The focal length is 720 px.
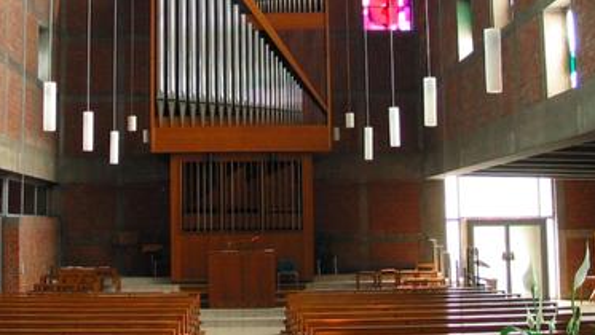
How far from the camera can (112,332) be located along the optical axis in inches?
267

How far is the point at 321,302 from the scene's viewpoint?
9152 mm

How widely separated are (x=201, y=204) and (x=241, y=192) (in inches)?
32.6

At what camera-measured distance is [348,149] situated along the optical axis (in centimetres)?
1621

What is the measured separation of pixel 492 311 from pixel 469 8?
703 cm

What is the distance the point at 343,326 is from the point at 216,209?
733 cm

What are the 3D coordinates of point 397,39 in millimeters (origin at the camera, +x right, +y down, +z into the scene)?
(2253, -2895, 16438)

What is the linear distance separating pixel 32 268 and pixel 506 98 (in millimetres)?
8984

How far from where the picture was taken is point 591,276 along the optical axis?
14599 millimetres

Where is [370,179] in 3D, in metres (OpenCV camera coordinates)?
(1.62, 0.27, 16.12)

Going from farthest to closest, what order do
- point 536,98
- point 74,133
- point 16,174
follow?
1. point 74,133
2. point 16,174
3. point 536,98

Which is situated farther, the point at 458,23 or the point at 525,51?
the point at 458,23

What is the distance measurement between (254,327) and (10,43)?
6401mm

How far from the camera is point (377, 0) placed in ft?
54.2

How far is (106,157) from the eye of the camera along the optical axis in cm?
1568

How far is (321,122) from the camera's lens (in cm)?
1419

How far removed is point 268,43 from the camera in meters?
13.9

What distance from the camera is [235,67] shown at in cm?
1353

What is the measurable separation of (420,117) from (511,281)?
170 inches

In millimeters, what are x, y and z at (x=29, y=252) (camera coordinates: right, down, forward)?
(-5008, 1595, 13182)

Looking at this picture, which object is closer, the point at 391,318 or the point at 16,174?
the point at 391,318

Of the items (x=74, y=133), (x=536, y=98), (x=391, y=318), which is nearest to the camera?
(x=391, y=318)

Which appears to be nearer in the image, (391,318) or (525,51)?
(391,318)
